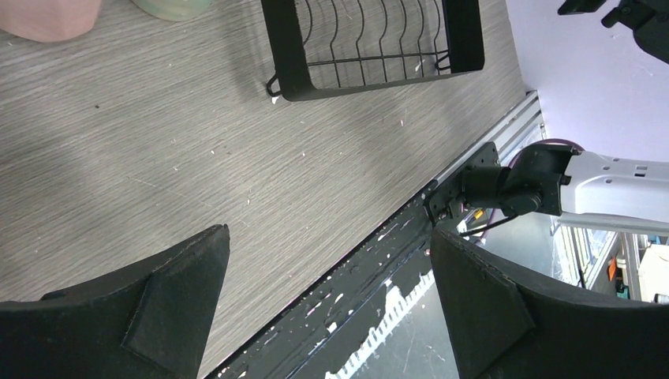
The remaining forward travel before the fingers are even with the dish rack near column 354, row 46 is 30.0 cm.
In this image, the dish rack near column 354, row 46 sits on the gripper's right.
